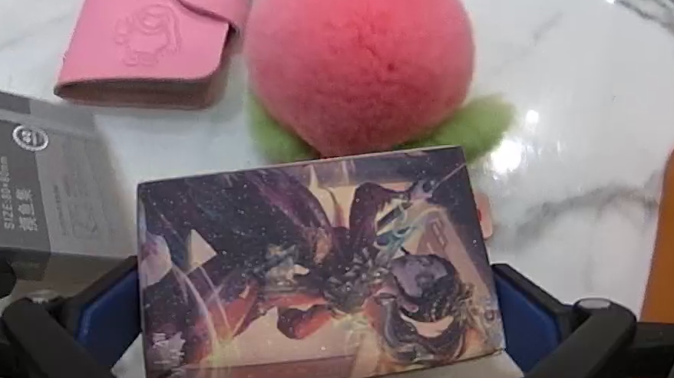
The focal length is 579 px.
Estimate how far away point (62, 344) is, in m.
0.078
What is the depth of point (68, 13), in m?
0.268
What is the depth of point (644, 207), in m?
0.221
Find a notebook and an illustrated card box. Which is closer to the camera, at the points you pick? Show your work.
Notebook: at (2, 185), depth ≈ 16.1 cm
Illustrated card box: at (324, 277), depth ≈ 11.7 cm
Comparison: 11.7 < 16.1
Answer: illustrated card box
